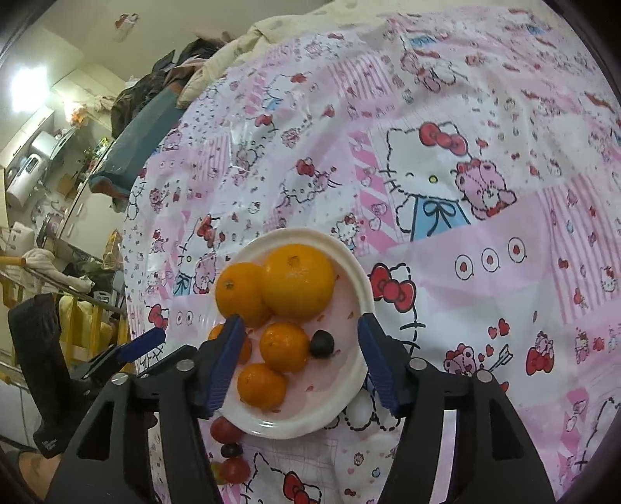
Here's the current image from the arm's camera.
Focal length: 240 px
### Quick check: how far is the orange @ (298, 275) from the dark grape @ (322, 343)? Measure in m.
0.06 m

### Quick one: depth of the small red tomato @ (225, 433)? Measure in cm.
18 cm

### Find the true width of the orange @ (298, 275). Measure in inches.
2 in

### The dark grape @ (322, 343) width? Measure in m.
0.02 m

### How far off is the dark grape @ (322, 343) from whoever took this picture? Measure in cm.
18 cm

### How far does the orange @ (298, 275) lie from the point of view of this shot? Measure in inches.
7 in

